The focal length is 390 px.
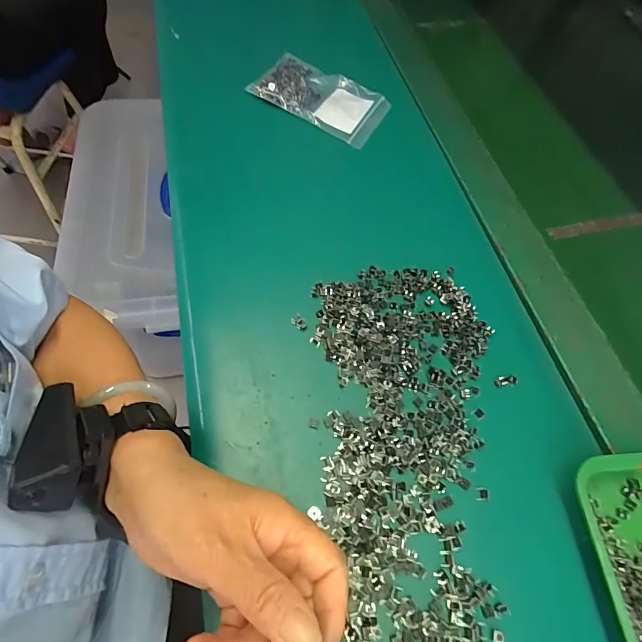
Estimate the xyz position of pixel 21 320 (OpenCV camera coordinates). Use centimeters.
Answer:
(-19.2, 0.0, 25.3)

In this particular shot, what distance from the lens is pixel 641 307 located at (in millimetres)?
490

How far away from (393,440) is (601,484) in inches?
6.02

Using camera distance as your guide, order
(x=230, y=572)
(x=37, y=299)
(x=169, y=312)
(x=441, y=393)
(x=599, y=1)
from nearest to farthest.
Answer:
1. (x=230, y=572)
2. (x=37, y=299)
3. (x=441, y=393)
4. (x=169, y=312)
5. (x=599, y=1)

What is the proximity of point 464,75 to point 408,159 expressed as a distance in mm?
407

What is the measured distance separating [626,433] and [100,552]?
1.291 feet

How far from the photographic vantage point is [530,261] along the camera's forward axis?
387 mm

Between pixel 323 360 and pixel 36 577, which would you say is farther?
pixel 323 360

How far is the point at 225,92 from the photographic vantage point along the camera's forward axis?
20.27 inches

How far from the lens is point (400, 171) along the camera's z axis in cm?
50.5

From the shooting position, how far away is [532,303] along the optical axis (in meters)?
0.363

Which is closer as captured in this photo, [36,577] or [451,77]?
[36,577]

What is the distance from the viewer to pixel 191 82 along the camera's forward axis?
550 millimetres

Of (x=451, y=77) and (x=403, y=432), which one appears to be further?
(x=451, y=77)

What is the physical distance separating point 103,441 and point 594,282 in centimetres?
54.7

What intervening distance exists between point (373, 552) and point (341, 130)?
1.367ft

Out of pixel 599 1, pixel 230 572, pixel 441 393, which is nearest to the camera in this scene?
pixel 230 572

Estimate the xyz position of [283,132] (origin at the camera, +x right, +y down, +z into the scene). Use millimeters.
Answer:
(-46, -232, 484)

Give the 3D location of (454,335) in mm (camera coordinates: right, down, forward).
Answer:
(114, 13, 336)

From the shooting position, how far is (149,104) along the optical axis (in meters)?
0.881

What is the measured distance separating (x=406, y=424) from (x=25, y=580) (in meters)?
0.237

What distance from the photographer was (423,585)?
248 mm

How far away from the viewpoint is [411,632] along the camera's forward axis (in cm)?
23.5
